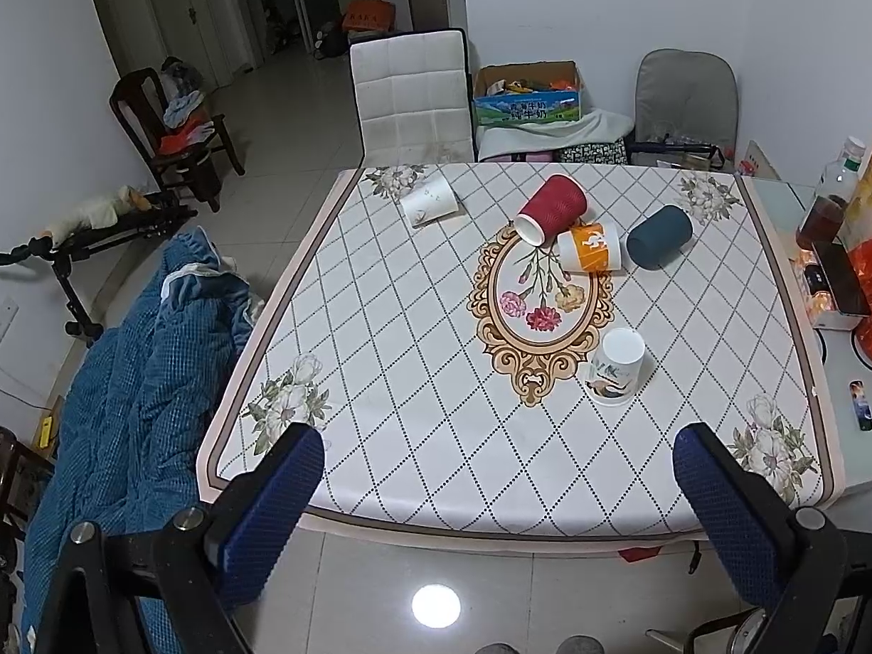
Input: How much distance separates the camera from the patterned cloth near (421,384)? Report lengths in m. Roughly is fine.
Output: It's 0.57 m away.
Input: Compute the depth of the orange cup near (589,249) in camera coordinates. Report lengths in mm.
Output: I'd say 632 mm.
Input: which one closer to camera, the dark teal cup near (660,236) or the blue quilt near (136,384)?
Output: The dark teal cup is nearer the lens.
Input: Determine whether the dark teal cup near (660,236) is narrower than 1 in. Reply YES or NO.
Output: NO
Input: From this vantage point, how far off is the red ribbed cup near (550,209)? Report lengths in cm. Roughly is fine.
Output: Its depth is about 69 cm.
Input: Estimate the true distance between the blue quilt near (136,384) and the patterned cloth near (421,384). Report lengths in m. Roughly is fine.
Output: About 1.00 m, straight-line.
